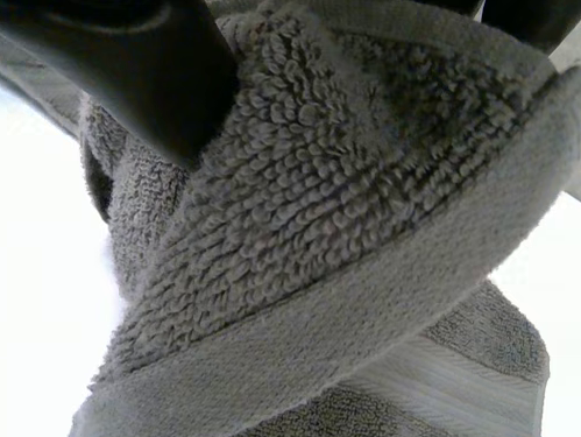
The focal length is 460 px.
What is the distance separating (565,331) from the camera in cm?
39.0

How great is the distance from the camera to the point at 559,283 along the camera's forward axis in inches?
17.47

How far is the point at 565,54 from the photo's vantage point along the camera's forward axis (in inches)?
22.11

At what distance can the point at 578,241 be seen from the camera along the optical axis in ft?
1.697
